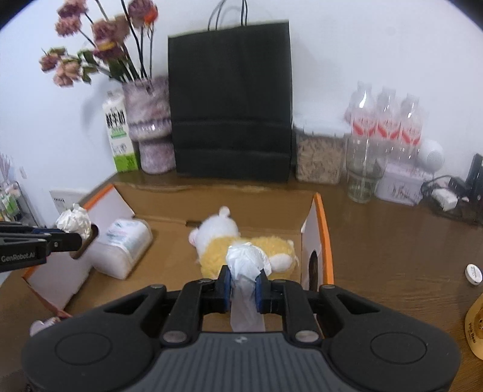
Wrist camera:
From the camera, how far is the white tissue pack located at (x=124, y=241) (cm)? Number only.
25.8
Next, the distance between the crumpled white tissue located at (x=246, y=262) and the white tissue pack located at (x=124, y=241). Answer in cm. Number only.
20.4
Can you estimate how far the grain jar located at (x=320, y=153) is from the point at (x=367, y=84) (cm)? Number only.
19.6
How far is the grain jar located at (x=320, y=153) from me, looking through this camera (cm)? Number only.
40.9
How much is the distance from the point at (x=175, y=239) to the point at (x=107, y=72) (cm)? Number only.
43.5
